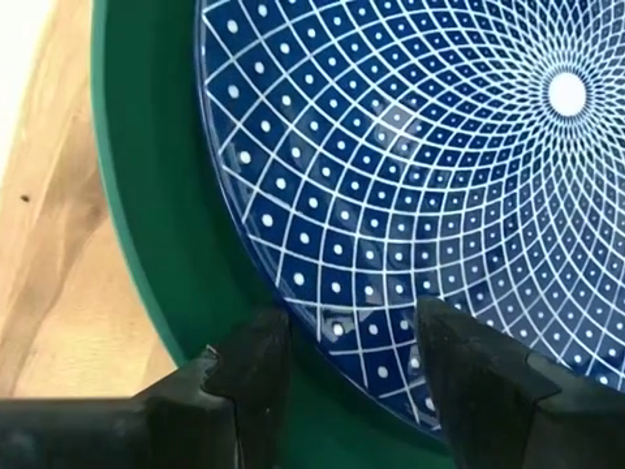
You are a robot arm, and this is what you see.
the blue plate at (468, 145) alignment move from the tool axis: Right by 4 cm, up by 4 cm
approach-axis distance from the gripper tips to the blue plate: 4 cm
